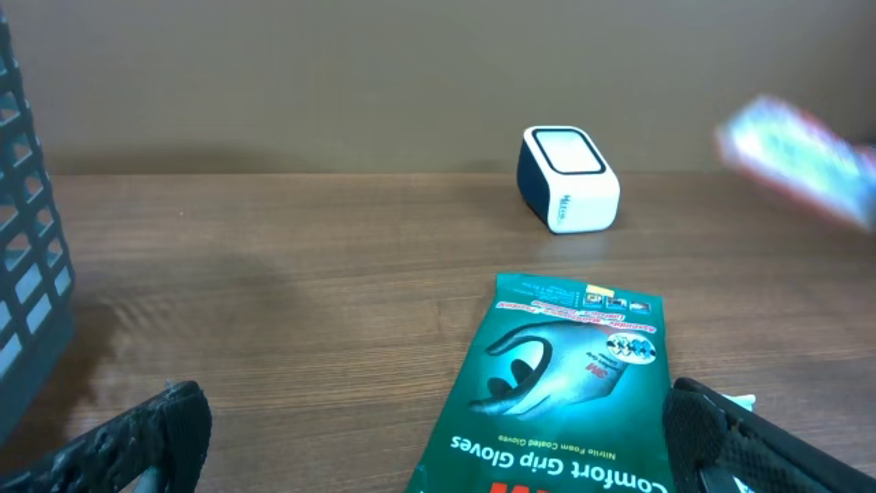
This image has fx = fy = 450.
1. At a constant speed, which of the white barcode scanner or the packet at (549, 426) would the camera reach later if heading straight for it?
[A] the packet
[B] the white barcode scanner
[B]
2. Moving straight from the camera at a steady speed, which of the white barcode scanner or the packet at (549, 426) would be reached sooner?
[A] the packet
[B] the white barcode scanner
[A]
